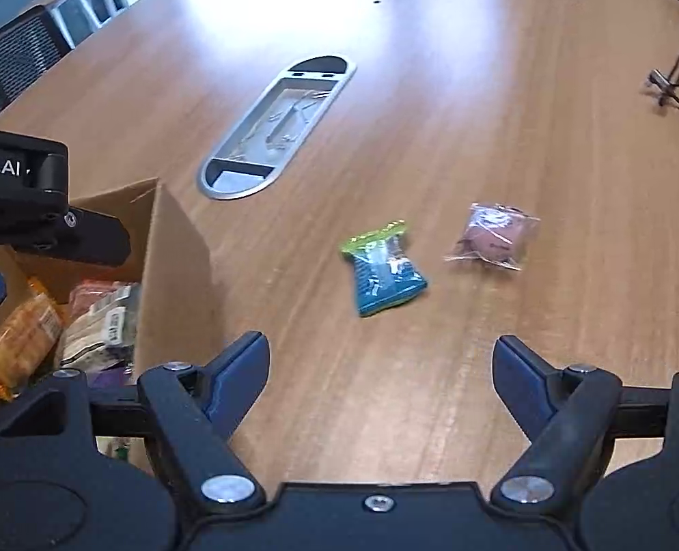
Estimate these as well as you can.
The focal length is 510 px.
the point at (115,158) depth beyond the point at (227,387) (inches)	16.7
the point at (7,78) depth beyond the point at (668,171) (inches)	17.3
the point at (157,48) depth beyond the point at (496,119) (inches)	10.4
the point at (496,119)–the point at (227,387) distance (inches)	16.4
